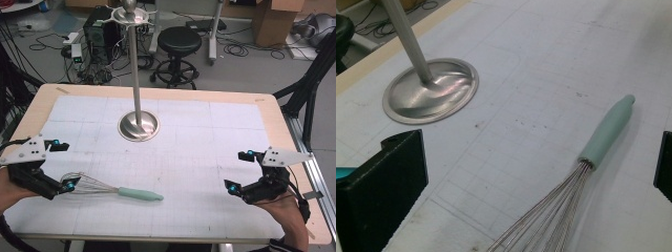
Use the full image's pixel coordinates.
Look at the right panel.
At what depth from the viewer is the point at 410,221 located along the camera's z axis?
245mm

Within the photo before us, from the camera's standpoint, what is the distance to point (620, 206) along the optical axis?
227mm

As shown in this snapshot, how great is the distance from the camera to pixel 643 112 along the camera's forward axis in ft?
0.968

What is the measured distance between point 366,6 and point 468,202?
2.591m

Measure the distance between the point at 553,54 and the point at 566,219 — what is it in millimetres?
270

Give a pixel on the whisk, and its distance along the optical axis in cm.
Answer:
(597, 143), 24.9 cm

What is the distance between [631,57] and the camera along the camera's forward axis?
1.203ft

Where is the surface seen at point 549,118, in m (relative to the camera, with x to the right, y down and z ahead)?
(0.059, -0.010, 0.309)

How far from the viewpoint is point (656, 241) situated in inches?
8.01

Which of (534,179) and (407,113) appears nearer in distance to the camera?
(534,179)

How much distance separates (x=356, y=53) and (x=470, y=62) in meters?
1.629

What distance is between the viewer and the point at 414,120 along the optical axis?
33.2cm

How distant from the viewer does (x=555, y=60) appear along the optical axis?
0.384 metres

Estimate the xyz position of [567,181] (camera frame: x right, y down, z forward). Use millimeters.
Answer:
(65, 56, 239)

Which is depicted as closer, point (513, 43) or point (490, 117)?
point (490, 117)

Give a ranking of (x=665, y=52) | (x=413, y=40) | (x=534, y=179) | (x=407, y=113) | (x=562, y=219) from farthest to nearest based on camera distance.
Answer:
(x=665, y=52)
(x=407, y=113)
(x=413, y=40)
(x=534, y=179)
(x=562, y=219)

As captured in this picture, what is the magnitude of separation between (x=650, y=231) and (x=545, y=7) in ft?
1.507

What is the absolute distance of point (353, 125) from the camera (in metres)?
0.346
